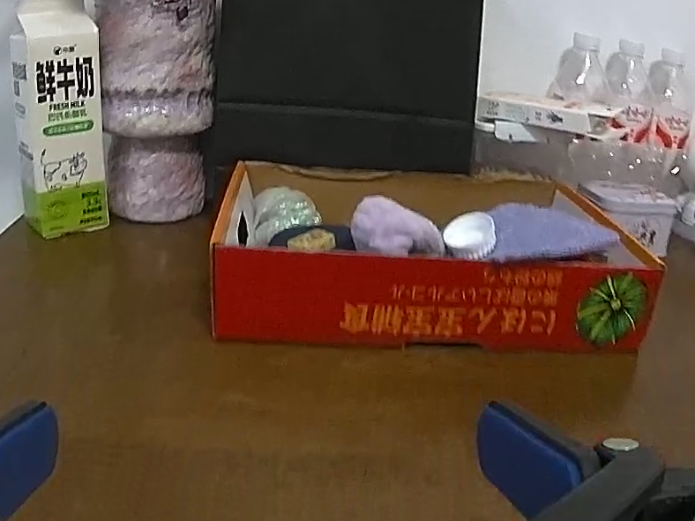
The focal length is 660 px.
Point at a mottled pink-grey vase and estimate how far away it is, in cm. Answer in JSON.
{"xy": [156, 36], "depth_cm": 59.1}
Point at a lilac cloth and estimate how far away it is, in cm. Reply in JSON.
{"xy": [528, 231], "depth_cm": 45.1}
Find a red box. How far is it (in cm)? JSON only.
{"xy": [269, 294], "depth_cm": 42.9}
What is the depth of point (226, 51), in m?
0.612
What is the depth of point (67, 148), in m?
0.602
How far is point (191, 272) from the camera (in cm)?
55.3
